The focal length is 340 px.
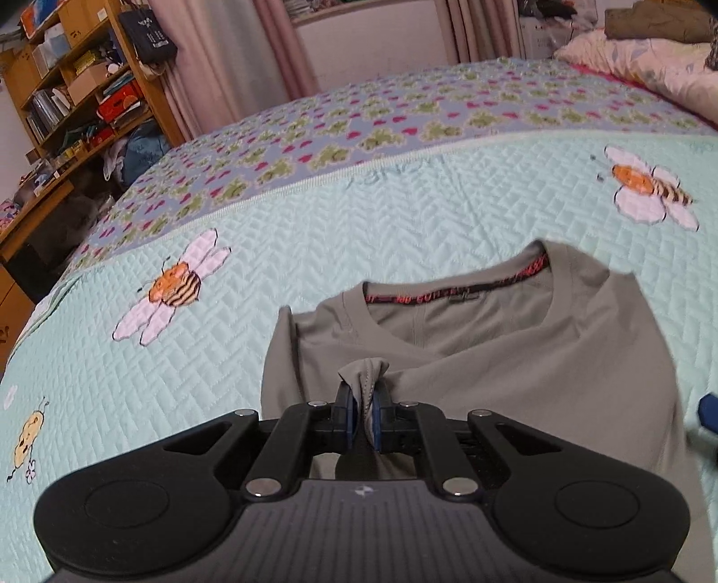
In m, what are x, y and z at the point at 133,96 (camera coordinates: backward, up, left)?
(-1.165, 1.105, 1.192)

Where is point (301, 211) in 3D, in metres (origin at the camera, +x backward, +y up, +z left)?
(-0.384, 0.117, 0.074)

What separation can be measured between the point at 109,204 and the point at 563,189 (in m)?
2.067

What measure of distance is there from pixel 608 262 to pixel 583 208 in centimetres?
7.9

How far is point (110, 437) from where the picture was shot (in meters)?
0.226

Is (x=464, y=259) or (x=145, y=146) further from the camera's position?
(x=145, y=146)

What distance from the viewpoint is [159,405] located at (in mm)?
240

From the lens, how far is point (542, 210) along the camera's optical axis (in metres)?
0.279

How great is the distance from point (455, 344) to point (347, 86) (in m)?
1.029

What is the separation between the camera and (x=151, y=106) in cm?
126.1

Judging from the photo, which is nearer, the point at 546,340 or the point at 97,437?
the point at 546,340

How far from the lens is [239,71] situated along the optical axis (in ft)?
4.557

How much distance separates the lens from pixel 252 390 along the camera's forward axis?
22.8 cm

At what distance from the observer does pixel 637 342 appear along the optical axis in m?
0.154

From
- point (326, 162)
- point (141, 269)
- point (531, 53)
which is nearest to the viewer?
point (141, 269)

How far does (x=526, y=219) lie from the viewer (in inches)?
10.76

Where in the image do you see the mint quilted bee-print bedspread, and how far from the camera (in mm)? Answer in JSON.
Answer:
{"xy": [360, 224], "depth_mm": 330}

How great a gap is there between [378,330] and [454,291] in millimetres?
61
